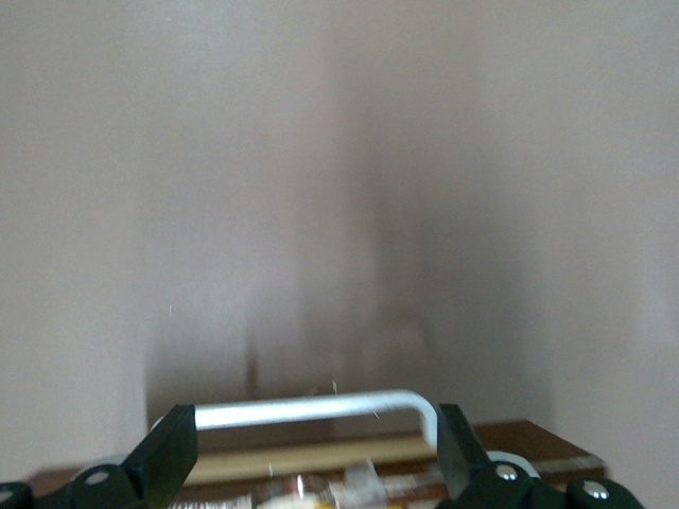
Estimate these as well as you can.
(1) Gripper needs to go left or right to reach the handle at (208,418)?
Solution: Should be left.
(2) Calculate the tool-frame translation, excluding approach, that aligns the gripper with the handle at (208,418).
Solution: Shift 3.4 in to the left and 2.5 in down.
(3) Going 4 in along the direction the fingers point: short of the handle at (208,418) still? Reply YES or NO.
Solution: YES
